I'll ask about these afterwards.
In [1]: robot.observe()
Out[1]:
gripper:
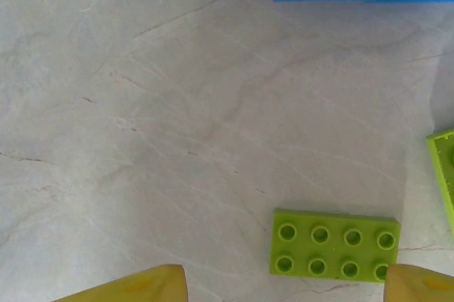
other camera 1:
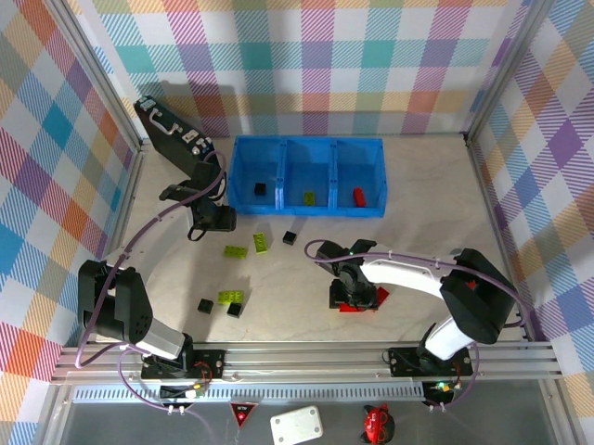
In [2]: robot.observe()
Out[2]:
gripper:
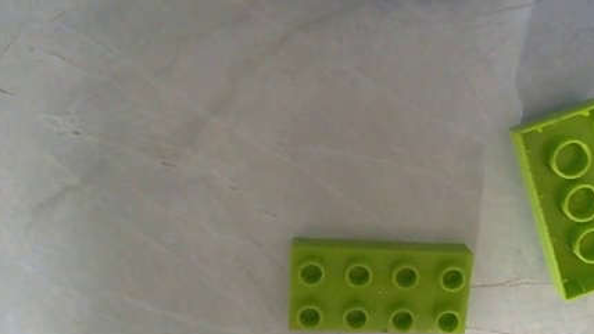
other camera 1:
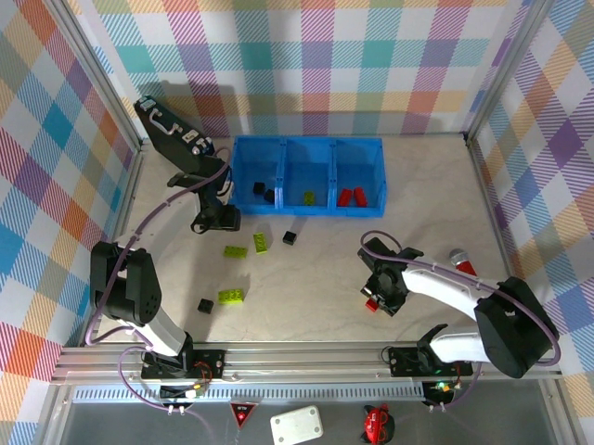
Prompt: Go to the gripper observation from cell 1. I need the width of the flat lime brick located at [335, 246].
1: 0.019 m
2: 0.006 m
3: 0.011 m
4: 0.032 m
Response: 4

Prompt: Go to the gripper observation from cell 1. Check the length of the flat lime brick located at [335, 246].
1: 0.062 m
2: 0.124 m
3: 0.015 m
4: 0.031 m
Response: 1

